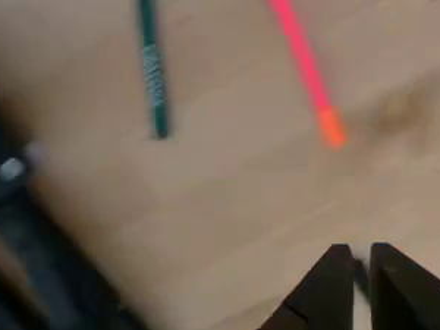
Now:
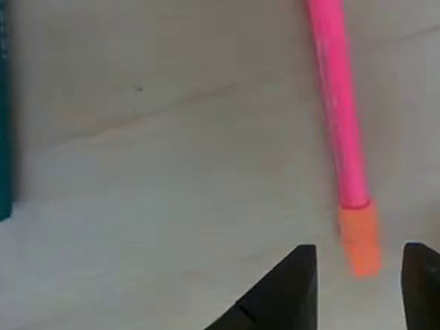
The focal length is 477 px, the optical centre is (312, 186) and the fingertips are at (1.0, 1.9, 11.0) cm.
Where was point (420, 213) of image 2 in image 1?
[363, 107]
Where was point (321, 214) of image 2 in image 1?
[308, 117]
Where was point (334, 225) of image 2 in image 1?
[316, 122]
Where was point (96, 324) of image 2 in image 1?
[212, 193]
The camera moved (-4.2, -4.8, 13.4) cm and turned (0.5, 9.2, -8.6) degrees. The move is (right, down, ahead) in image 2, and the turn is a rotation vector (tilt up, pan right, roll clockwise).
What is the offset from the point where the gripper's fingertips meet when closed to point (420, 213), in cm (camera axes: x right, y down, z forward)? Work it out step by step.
Same point in image 1: (363, 107)
Lens distortion: small
With the camera's turn undone = (363, 107) rotated by (-0.5, -9.2, 8.6) degrees = (297, 114)
Shift in x = 297 − 420 = -123 px
Pixels from centre = 297 − 312 = -15 px
Depth = (focal length × move right − pixels from centre × move ahead) ÷ shift = (477 × (-4.2) − (-15) × 13.4) ÷ (-123) = (-2003.4 − (-201)) ÷ (-123) = -1802.4 ÷ (-123) = 14.7 cm
Right of the camera = (x − centre x) × depth ÷ focal length = (420 − 312) × 14.7 ÷ 477 = 3.3 cm
Down from the camera = (y − centre y) × depth ÷ focal length = (213 − 186) × 14.7 ÷ 477 = 0.8 cm
From the fingertips = (right, down, depth) − fingertips = (3.3, 0.8, 14.7) − (1.0, 1.9, 11.0) = (2.3, -1.1, 3.7) cm
Between the fingers? no
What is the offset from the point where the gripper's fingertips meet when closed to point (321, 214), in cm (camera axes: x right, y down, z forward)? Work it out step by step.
Same point in image 1: (308, 117)
Lens distortion: small
With the camera's turn undone = (308, 117) rotated by (-0.5, -9.2, 8.6) degrees = (241, 115)
Shift in y = 115 − 214 = -99 px
Pixels from centre = 115 − 186 = -71 px
Depth = (focal length × move down − pixels from centre × move ahead) ÷ shift = (477 × (-4.8) − (-71) × 13.4) ÷ (-99) = (-2289.6 − (-951.4)) ÷ (-99) = -1338.2 ÷ (-99) = 13.5 cm
Right of the camera = (x − centre x) × depth ÷ focal length = (321 − 312) × 13.5 ÷ 477 = 0.3 cm
Down from the camera = (y − centre y) × depth ÷ focal length = (214 − 186) × 13.5 ÷ 477 = 0.8 cm
From the fingertips = (right, down, depth) − fingertips = (0.3, 0.8, 13.5) − (1.0, 1.9, 11.0) = (-0.7, -1.1, 2.5) cm
Between the fingers? no
